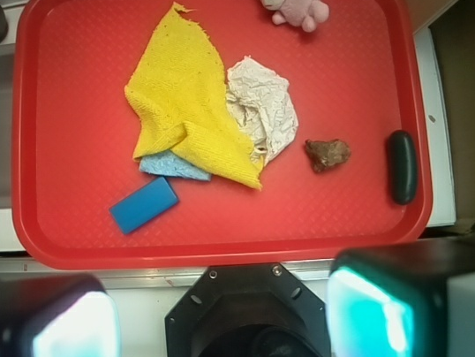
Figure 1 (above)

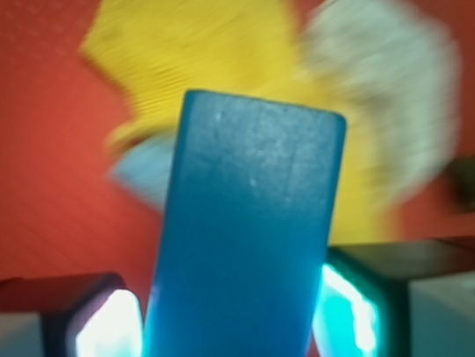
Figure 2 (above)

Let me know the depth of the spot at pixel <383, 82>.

5 inches

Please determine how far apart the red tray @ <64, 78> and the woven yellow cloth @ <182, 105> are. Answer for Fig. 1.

5 inches

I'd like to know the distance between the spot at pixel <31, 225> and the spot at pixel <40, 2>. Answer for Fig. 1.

9 inches

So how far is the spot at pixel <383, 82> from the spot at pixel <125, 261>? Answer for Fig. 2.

6 inches

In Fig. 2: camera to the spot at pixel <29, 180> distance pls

5 inches

